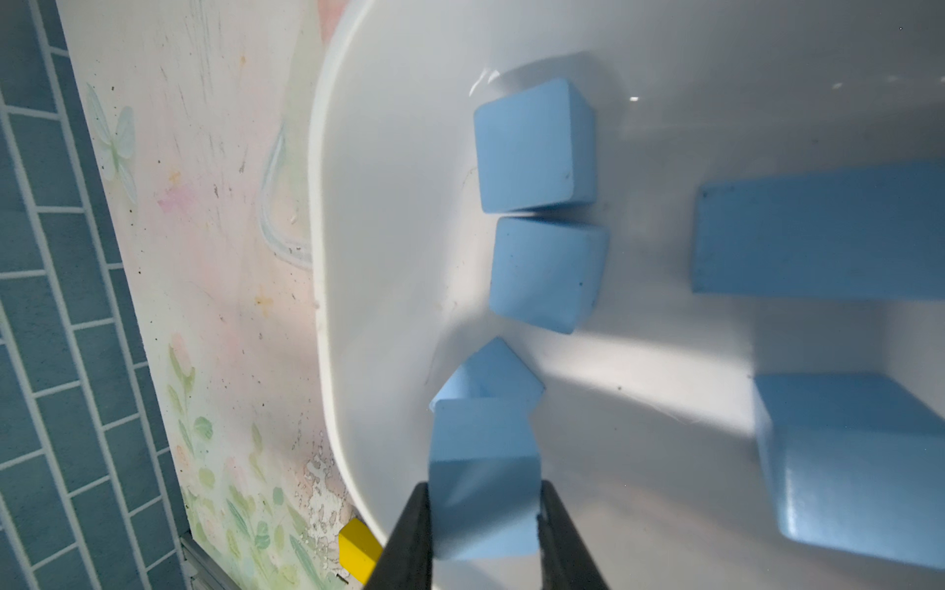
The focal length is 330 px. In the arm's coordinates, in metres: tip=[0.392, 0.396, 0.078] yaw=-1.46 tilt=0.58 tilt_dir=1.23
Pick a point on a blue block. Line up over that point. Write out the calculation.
Blue block: pixel (483, 460)
Going straight down, the gripper lands at: (479, 495)
Offset right in the image ~ 0.006 m
Offset up in the image ~ 0.018 m
Image right, in the arm's axes = (cos(yaw), sin(yaw)) = (cos(-1.46), sin(-1.46)) = (0.111, -0.994)
Image up, in the arm's axes = (-sin(yaw), cos(yaw)) = (0.994, 0.111)
Move = offset right * image right + offset up * image up = 0.006 * (0.111, -0.994) + 0.018 * (0.994, 0.111) = (0.019, -0.004) m
Goal = tip + move = (0.392, 0.396) + (0.019, -0.004) = (0.411, 0.392) m
Distance to move = sqrt(0.019**2 + (-0.004)**2) = 0.019 m
Lined up to begin with (within 0.02 m)? 0.019 < 0.02, so yes
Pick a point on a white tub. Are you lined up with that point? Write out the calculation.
White tub: pixel (328, 256)
Going straight down, the gripper lands at: (479, 495)
Offset right in the image ~ -0.046 m
Offset up in the image ~ 0.063 m
Image right, in the arm's axes = (cos(yaw), sin(yaw)) = (cos(-1.46), sin(-1.46)) = (0.111, -0.994)
Image up, in the arm's axes = (-sin(yaw), cos(yaw)) = (0.994, 0.111)
Move = offset right * image right + offset up * image up = -0.046 * (0.111, -0.994) + 0.063 * (0.994, 0.111) = (0.058, 0.053) m
Goal = tip + move = (0.392, 0.396) + (0.058, 0.053) = (0.450, 0.449) m
Distance to move = sqrt(0.058**2 + 0.053**2) = 0.079 m
Lined up (within 0.02 m)? 0.079 >= 0.02, so no
